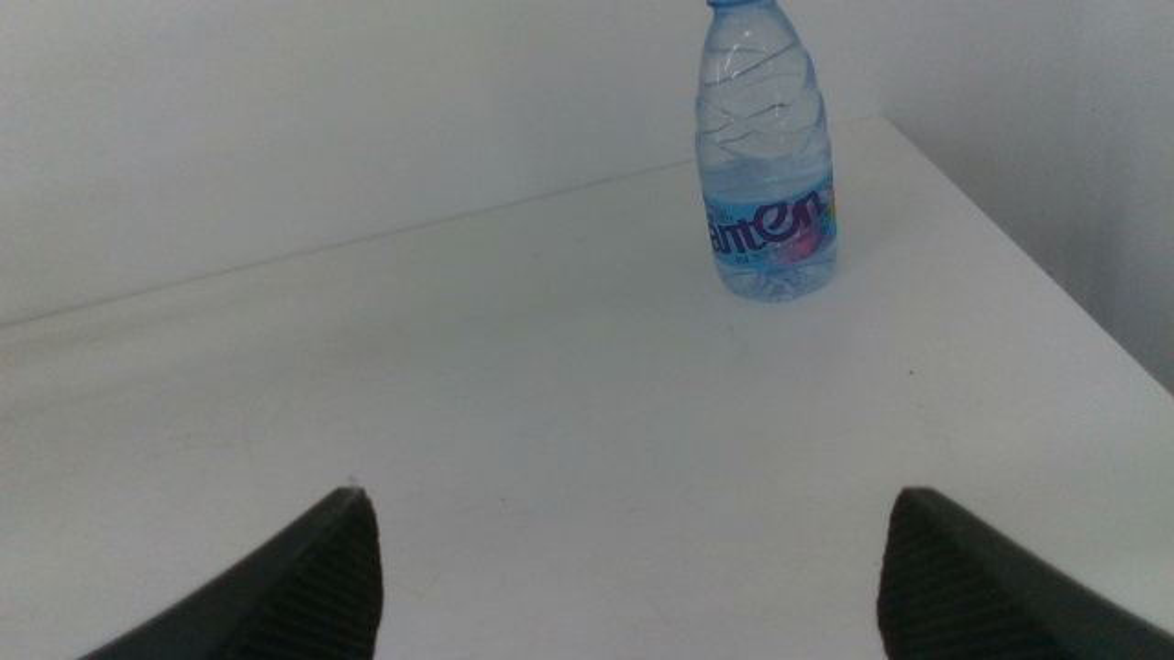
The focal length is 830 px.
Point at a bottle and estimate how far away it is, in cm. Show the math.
Position in the image: (764, 145)
Opposite edges: (698, 154), (829, 143)
Apparent size = sqrt((829 - 698)**2 + (154 - 143)**2) = 131 px
Actual size ~ 6.3 cm
Distance from the camera = focal length * actual size / apparent size = 830 * 6.3 / 131 = 39.9 cm
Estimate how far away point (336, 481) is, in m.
0.393
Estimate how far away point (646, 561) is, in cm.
31.0
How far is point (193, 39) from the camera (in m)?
0.546
